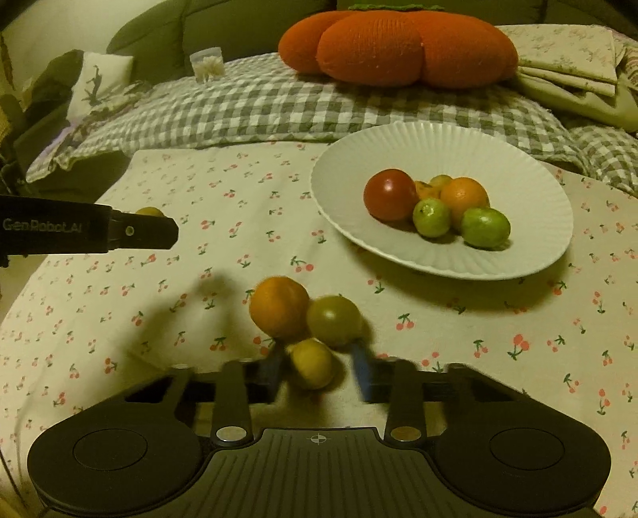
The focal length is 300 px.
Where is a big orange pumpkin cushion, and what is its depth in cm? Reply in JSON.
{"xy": [435, 49], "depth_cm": 24.4}
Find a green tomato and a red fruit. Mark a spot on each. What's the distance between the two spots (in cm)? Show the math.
Green tomato: pixel (335, 320), depth ≈ 15.5 cm
Red fruit: pixel (390, 197), depth ≈ 19.0 cm
Offset across the image ≈ 8.6 cm
Depth offset = 19.0 − 15.5 = 3.5 cm
Total distance = √(offset across the image² + depth offset²) = √(8.6² + 3.5²) = 9.3 cm
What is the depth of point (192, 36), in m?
0.736
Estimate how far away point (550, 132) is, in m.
0.254
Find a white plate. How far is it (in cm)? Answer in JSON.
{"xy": [426, 150], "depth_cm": 26.4}
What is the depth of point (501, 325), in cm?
16.0
